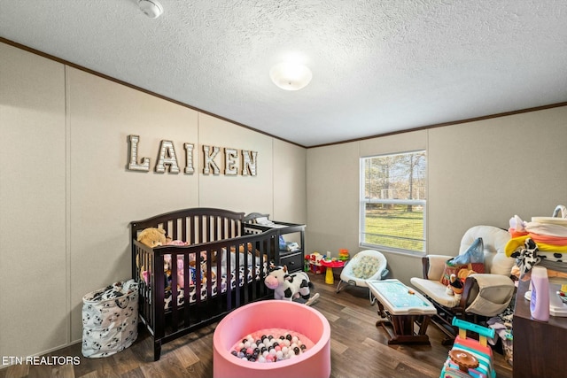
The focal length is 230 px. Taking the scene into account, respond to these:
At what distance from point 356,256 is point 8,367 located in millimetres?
3623

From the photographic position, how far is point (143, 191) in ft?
7.99

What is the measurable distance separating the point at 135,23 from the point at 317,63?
1296 millimetres

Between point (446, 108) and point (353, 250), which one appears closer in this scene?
point (446, 108)

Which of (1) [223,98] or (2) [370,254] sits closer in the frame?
(1) [223,98]

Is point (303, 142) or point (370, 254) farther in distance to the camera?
point (303, 142)

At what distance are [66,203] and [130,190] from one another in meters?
0.50

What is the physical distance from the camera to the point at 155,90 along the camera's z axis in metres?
2.46

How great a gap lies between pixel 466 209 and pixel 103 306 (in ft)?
12.6

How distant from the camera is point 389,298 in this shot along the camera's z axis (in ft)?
6.93

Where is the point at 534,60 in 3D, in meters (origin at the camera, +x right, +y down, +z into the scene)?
(1.82, -0.93, 1.64)

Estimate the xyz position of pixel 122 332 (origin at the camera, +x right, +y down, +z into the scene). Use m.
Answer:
(-1.38, 1.23, 1.95)

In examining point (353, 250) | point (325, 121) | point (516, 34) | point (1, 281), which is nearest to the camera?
point (516, 34)

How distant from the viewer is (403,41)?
153 centimetres

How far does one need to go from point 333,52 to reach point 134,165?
2144 millimetres

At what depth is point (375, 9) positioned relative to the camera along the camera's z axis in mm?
1297

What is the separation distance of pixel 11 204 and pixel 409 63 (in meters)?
3.28

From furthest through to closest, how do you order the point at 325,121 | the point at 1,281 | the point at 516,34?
the point at 325,121, the point at 1,281, the point at 516,34

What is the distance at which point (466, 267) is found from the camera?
2.29 meters

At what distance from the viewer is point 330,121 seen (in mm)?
3068

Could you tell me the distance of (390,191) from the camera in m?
3.45

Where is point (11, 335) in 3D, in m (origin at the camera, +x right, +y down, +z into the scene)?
(-2.11, 1.14, 1.76)

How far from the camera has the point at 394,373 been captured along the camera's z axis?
1695mm
